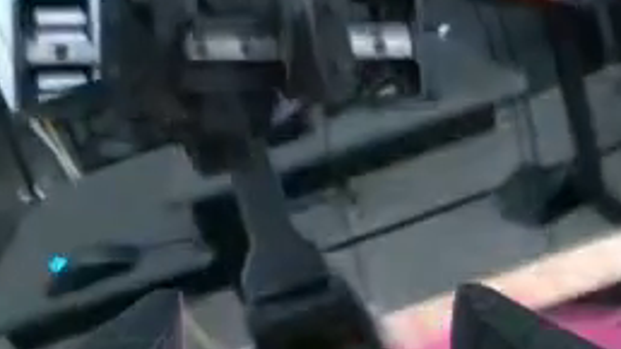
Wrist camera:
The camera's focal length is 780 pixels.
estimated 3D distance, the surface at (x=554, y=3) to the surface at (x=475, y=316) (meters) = 2.461
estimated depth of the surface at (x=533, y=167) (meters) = 3.059
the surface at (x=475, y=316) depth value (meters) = 0.097
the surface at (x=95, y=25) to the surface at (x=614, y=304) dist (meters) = 0.569
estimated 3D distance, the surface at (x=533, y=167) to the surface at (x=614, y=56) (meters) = 1.048
